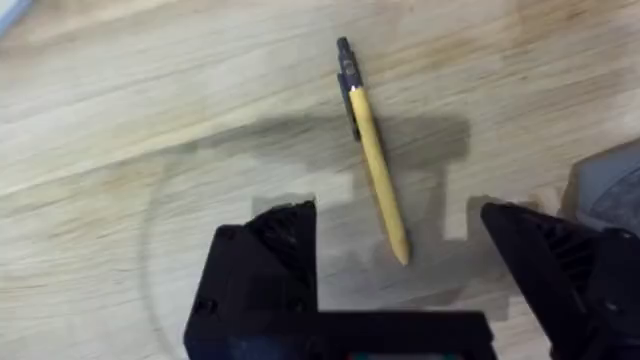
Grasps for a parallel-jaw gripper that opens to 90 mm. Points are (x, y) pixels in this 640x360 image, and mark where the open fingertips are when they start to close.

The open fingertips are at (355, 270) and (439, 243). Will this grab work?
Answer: No

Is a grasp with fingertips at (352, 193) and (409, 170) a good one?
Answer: Yes

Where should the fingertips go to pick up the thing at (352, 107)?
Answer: [[343, 160], [397, 145]]

